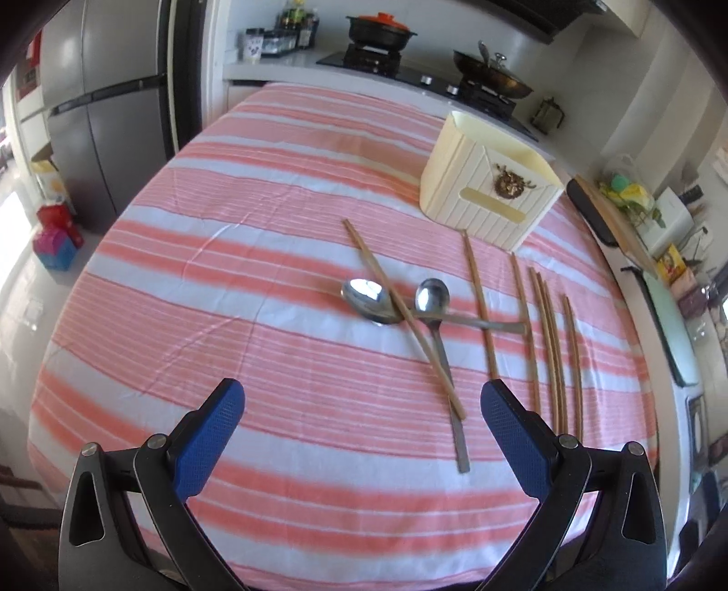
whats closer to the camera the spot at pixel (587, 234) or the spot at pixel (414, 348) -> Looks like the spot at pixel (414, 348).
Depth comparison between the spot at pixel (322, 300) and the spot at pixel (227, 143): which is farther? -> It's the spot at pixel (227, 143).
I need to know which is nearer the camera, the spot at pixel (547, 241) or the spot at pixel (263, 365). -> The spot at pixel (263, 365) is closer to the camera.
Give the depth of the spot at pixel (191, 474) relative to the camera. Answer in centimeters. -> Approximately 6.0 centimeters.
